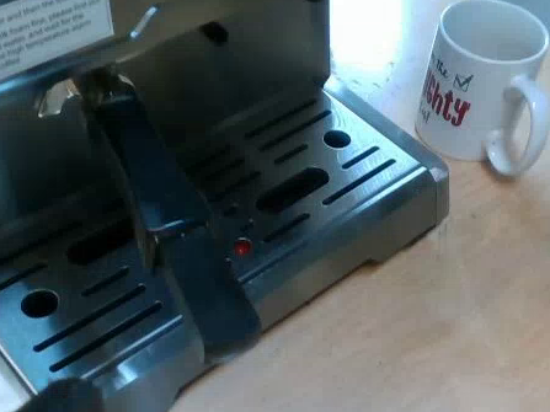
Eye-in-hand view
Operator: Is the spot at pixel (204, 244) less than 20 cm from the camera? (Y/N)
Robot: N
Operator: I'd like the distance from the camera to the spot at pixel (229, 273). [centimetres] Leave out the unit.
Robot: 25
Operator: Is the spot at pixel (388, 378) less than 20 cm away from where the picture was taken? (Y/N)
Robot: N
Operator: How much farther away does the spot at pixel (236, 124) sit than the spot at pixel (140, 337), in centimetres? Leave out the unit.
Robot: 12
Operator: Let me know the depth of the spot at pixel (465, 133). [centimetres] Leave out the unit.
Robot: 56
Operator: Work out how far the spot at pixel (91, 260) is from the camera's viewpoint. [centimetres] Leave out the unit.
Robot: 43
